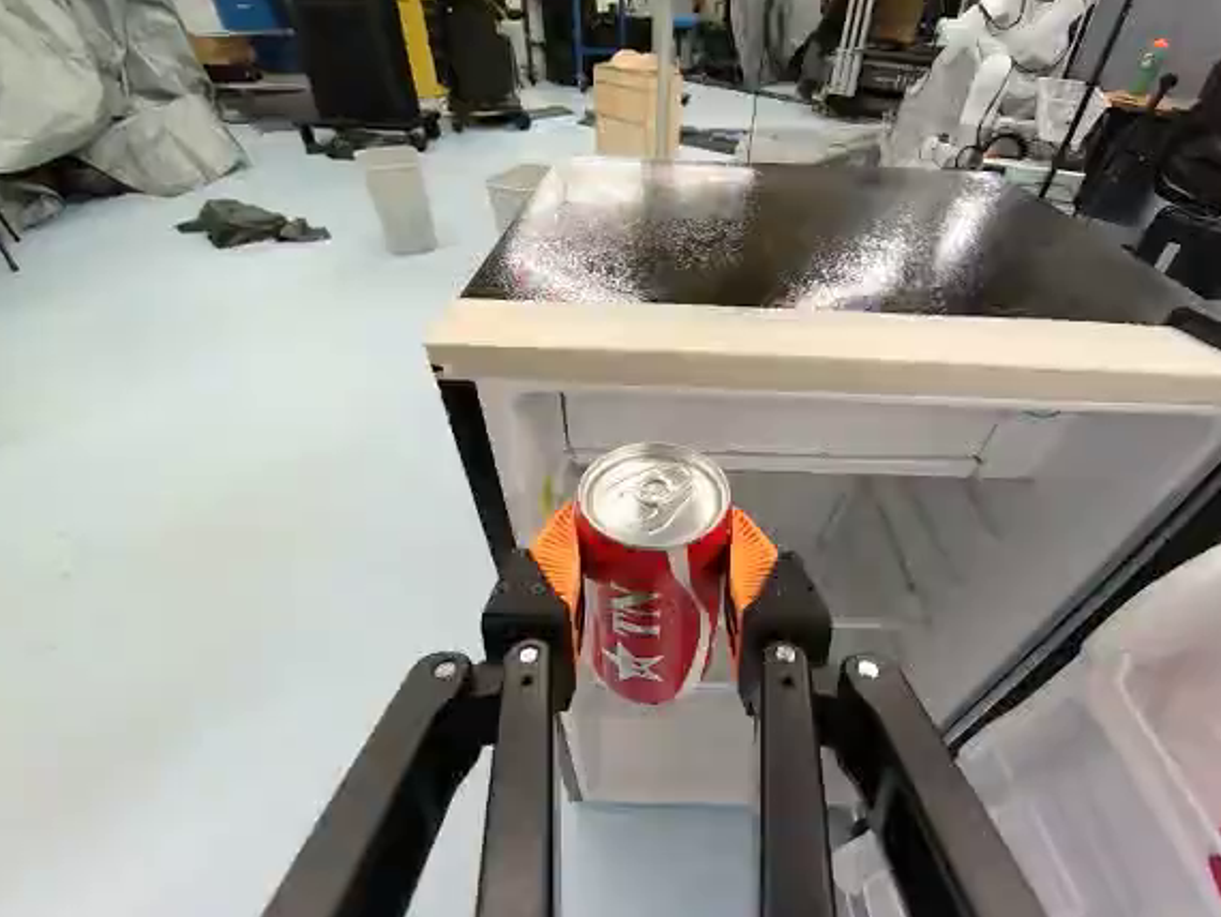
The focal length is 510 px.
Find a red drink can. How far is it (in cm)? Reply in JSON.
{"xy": [652, 498], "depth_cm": 19.5}
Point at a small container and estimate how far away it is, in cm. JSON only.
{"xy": [395, 183], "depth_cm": 211.1}
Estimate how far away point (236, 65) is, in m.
4.192
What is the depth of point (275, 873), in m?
0.694
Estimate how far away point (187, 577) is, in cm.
103.9
